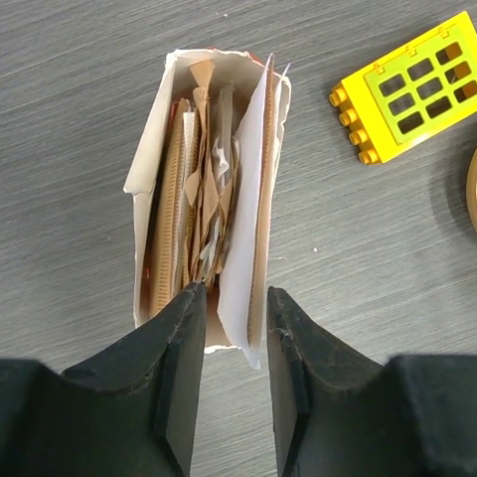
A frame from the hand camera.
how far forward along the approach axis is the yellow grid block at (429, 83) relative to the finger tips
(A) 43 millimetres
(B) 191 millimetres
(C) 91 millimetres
B
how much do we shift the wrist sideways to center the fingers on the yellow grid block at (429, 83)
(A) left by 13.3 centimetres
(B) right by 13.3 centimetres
B
